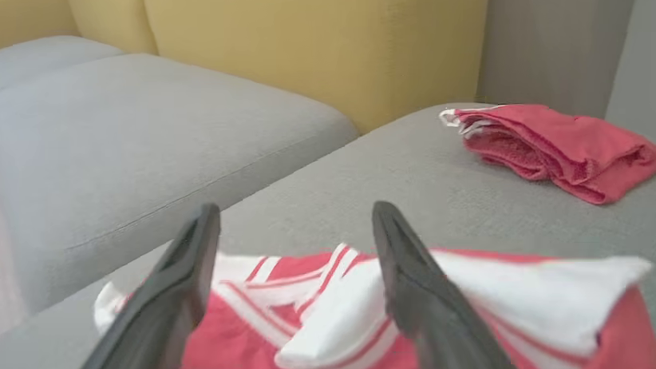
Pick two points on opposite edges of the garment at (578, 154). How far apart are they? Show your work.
Real span ≈ 17.8 cm
Edges: (457, 109), (645, 179)
Span in pixels = √((645 − 457)² + (179 − 109)²) = 201 px
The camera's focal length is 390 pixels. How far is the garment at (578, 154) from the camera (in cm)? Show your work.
Distance = focal length × real span / span in pixels = 390 × 17.8 / 201 = 34.5 cm
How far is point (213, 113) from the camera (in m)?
0.686
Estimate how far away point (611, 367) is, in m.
0.107
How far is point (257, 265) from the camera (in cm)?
27.9
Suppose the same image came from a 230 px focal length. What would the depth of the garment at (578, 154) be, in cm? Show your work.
Distance = focal length × real span / span in pixels = 230 × 17.8 / 201 = 20.4 cm
